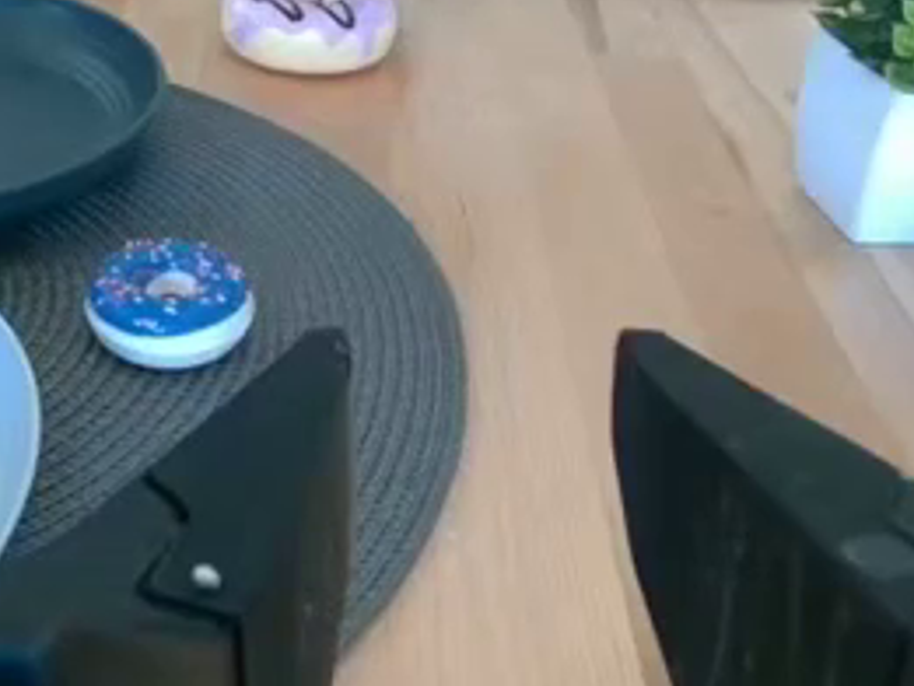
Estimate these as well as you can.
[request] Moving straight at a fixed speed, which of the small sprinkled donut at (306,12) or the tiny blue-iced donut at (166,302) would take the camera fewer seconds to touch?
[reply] the tiny blue-iced donut
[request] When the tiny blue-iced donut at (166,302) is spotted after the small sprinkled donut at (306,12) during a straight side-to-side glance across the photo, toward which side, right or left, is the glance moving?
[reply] left
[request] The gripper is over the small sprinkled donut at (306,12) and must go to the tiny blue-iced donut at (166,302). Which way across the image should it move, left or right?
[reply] left
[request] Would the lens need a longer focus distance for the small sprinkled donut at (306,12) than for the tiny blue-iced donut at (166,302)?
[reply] yes
